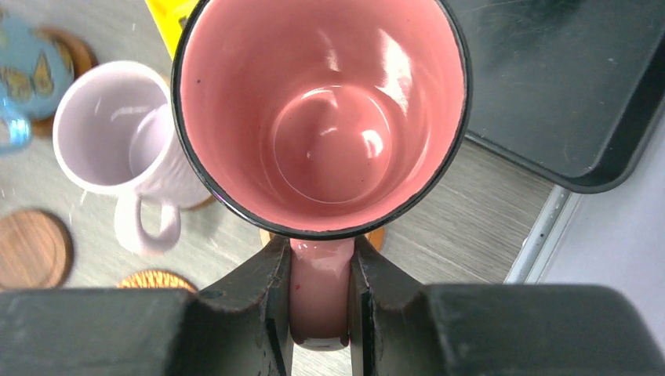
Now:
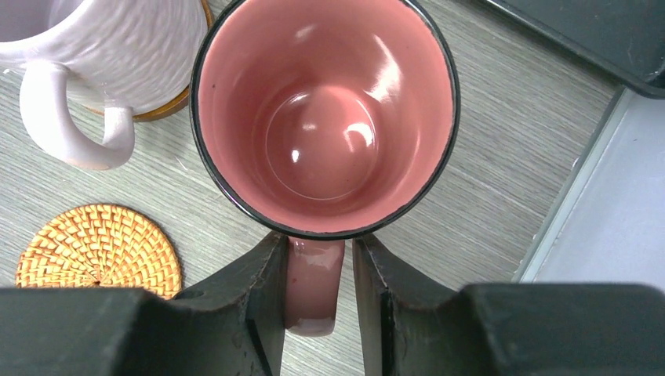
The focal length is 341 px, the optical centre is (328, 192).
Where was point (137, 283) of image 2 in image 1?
hidden
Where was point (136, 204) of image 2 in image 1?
[180, 271]
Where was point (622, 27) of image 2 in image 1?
[556, 132]
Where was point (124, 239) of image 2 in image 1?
hidden
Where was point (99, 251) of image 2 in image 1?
hidden
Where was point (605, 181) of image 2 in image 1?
[554, 257]
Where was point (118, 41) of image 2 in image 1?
[173, 176]
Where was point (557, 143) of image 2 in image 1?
[508, 226]
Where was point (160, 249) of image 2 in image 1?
hidden
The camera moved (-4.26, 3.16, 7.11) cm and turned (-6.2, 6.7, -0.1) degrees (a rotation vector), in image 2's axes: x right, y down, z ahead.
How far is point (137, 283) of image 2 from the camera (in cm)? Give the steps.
Match in image 1: hidden, so can't triangulate
Estimated depth: about 22.5 cm
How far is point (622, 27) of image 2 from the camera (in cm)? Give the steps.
Match in image 1: (556, 132)
Lens distortion: small
Without the rotation = (556, 132) rotated by (6.2, -6.7, 0.1) degrees = (507, 99)
Parallax in x = 507 - 622 = -115 px
Pixels from centre = 507 - 328 = 179 px
Depth = (focal length * move right - pixels from centre * move ahead) / parallax = (341 * (-4.26) - 179 * 7.11) / (-115) = (-1452.66 - 1272.69) / (-115) = -2725.35 / (-115) = 23.7 cm
